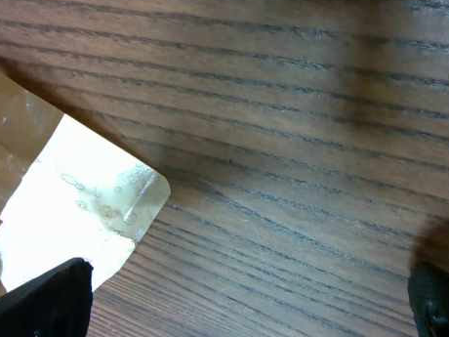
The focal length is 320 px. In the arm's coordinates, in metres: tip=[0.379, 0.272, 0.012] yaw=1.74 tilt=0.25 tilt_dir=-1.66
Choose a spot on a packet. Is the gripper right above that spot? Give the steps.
Packet: at (58, 199)
Going straight down, the gripper lands at: (269, 242)
Offset right in the picture ≈ -0.076 m
Offset up in the picture ≈ 0.013 m
Picture right, in the arm's axes = (cos(yaw), sin(yaw)) = (cos(1.74), sin(1.74)) = (-0.168, 0.986)
Picture up, in the arm's axes = (-sin(yaw), cos(yaw)) = (-0.986, -0.168)
Move = offset right · picture right + offset up · picture up = -0.076 · (-0.168, 0.986) + 0.013 · (-0.986, -0.168) = (0.000, -0.077) m
Target = tip + move = (0.379, 0.272) + (0.000, -0.077) = (0.379, 0.195) m
Distance to move = √(0.000² + (-0.077)²) = 0.077 m
Lined up (within 0.02 m)? 0.077 ≥ 0.02, so no
